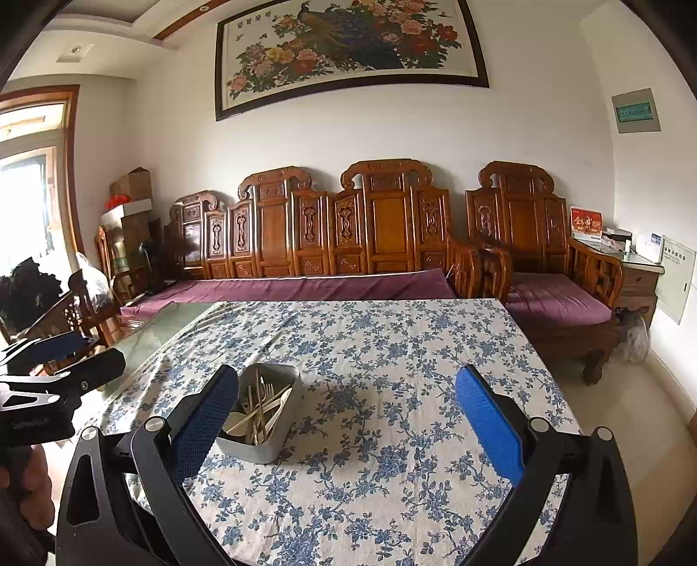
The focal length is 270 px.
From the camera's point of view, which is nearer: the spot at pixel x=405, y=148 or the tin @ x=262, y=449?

the tin @ x=262, y=449

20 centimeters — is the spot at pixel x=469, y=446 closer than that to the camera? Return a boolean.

false

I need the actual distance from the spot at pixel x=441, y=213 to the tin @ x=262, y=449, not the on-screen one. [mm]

1407 millimeters

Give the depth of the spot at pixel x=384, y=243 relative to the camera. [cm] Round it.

148 centimeters

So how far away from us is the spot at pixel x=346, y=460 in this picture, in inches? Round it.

14 inches

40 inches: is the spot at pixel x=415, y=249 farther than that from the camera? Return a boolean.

true

